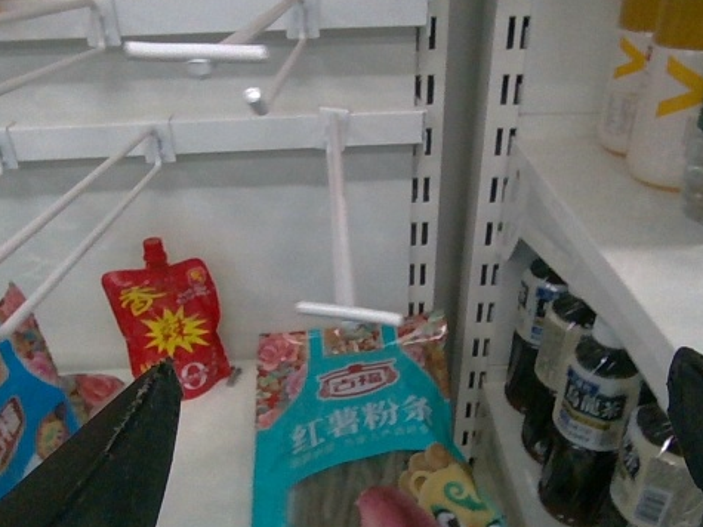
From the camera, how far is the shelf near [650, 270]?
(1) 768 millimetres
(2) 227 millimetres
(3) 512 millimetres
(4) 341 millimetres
4
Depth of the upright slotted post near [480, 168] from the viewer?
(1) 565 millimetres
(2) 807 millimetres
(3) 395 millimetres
1
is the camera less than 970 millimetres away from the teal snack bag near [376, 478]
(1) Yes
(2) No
1
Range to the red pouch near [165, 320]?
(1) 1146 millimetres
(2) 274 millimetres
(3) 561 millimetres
3
